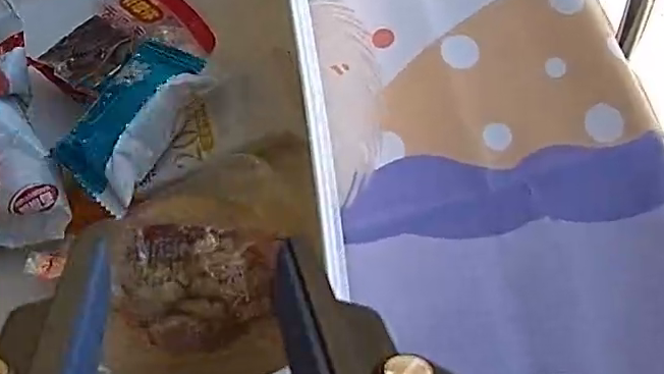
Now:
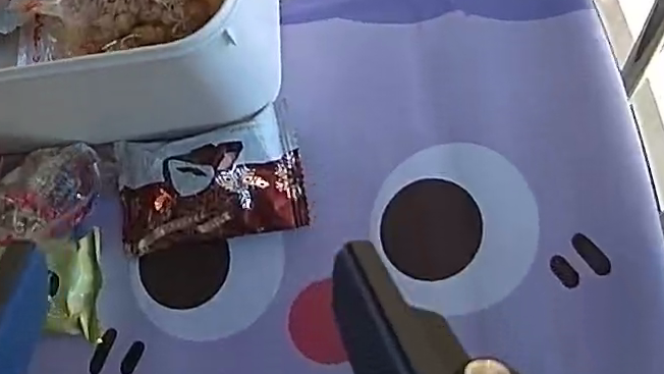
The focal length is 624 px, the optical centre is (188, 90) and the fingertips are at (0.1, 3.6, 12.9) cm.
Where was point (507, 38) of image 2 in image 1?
[599, 244]
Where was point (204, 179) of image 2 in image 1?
out of view
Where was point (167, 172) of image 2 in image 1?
out of view
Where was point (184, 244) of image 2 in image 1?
out of view
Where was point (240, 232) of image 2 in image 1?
out of view
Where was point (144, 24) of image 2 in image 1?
[196, 298]
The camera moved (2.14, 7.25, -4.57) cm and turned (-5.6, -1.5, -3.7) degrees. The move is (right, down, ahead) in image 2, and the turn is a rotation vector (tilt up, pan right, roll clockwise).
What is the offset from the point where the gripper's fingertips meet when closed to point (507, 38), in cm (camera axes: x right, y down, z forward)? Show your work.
Same point in image 1: (599, 244)
Lens distortion: too large to triangulate
Estimated depth ~ 24.2 cm
Right of the camera ~ 13.7 cm
Down from the camera ~ -2.2 cm
Offset = (right, down, depth) - fingertips = (13.7, -2.2, 24.2) - (0.1, 3.6, 12.9) = (13.6, -5.8, 11.3) cm
Would closing now pinch that exact spot? no
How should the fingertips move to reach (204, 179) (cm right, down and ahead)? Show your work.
Same point in image 1: out of view, so can't triangulate
Estimated depth ~ 24.8 cm
Right of the camera = (x - centre x) * depth / focal length = (204 - 188) * 24.8 / 624 = 0.6 cm
Down from the camera = (y - centre y) * depth / focal length = (179 - 90) * 24.8 / 624 = 3.5 cm
Offset = (right, down, depth) - fingertips = (0.6, 3.5, 24.8) - (0.1, 3.6, 12.9) = (0.5, -0.1, 11.9) cm
Would closing now pinch that exact spot? no
